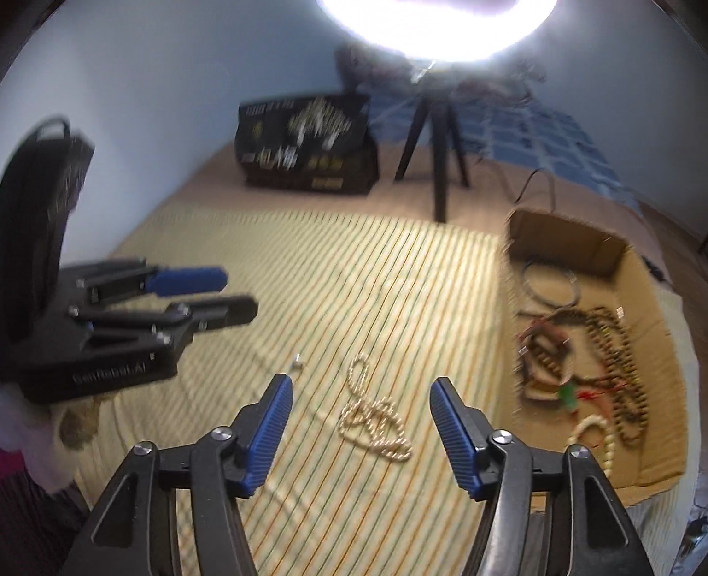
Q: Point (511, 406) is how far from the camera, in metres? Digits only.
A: 0.136
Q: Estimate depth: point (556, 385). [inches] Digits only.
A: 6.5
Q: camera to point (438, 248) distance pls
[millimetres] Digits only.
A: 301
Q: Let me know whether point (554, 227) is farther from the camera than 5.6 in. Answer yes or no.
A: Yes
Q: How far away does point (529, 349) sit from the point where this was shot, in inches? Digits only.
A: 8.1
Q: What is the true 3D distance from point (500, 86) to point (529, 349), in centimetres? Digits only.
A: 101.9
